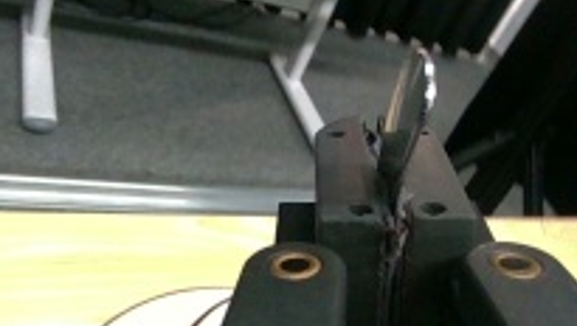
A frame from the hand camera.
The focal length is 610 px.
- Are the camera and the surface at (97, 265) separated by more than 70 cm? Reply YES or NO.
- NO
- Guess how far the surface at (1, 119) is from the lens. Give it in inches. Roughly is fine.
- 53 in.
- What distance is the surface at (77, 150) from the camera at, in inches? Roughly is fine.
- 53 in, roughly.
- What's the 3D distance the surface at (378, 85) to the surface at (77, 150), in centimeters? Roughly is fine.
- Looks like 116 cm.
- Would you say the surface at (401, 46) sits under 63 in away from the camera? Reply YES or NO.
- NO
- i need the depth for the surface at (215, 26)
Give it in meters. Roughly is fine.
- It's 2.06 m away.
